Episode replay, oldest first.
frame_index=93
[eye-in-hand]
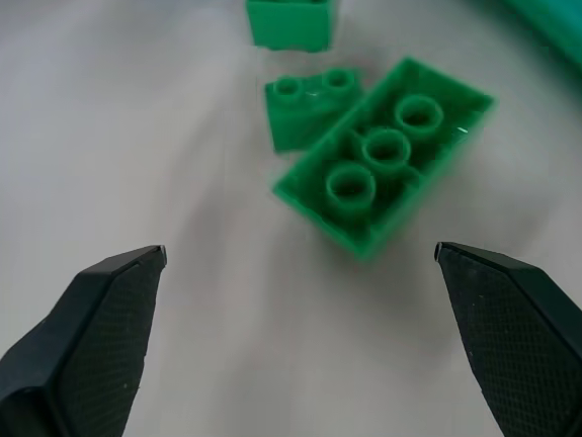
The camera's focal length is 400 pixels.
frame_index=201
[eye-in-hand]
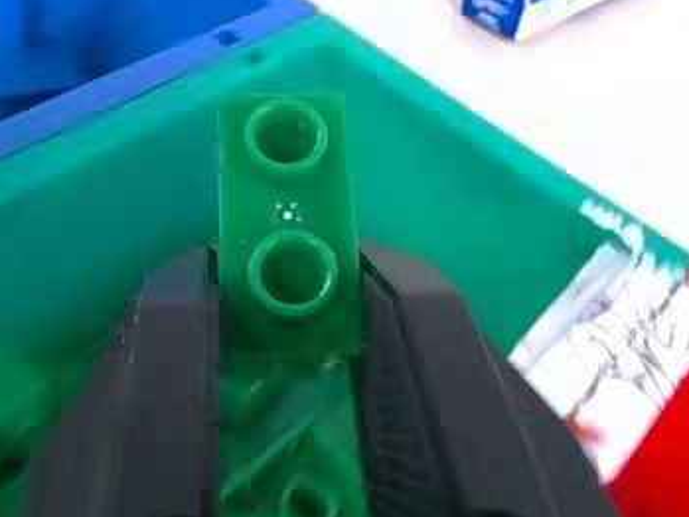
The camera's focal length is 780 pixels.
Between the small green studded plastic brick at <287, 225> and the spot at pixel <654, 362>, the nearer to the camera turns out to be the small green studded plastic brick at <287, 225>.
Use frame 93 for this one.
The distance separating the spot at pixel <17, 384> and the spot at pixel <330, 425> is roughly 7.1 cm.
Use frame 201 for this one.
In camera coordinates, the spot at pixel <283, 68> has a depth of 21.3 cm.
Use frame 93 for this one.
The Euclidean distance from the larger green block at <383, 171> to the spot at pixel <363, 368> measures 5.2 cm.
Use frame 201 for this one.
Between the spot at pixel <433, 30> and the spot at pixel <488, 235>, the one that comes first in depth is the spot at pixel <488, 235>.
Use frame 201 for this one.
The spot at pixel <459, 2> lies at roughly 38.9 cm from the camera.
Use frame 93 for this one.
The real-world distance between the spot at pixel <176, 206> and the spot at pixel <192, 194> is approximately 0.7 cm.
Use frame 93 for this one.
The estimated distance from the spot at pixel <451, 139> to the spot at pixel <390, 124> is 1.8 cm.
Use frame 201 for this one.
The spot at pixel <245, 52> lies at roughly 21.0 cm from the camera.
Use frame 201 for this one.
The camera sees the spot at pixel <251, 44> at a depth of 21.2 cm.
